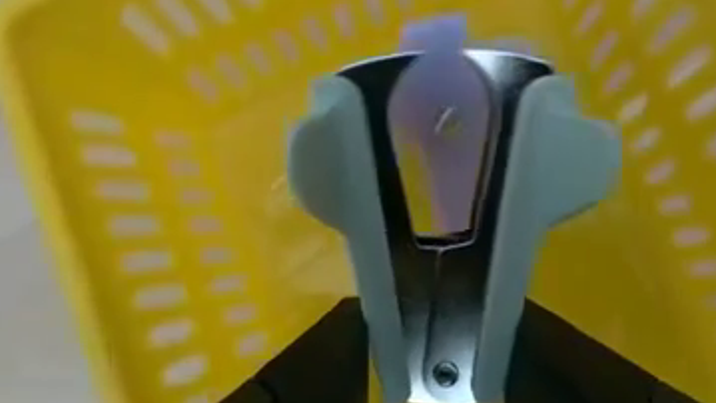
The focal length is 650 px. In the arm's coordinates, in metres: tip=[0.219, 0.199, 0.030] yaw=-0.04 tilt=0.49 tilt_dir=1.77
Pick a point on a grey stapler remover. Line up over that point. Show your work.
Grey stapler remover: pixel (371, 228)
Where the gripper would land: (432, 327)
Offset right in the picture ≈ -0.008 m
Offset up in the picture ≈ 0.015 m
Picture right, in the arm's axes = (cos(yaw), sin(yaw)) = (cos(-0.04), sin(-0.04)) = (0.999, -0.040)
Picture up, in the arm's axes = (-sin(yaw), cos(yaw)) = (0.040, 0.999)
Move = offset right * picture right + offset up * picture up = -0.008 * (0.999, -0.040) + 0.015 * (0.040, 0.999) = (-0.007, 0.015) m
New position = tip + move = (0.219, 0.199) + (-0.007, 0.015) = (0.212, 0.214) m
Distance to move = sqrt((-0.007)^2 + 0.015^2) = 0.017 m
Lined up before moving (within 0.02 m)? 0.017 < 0.02, so yes
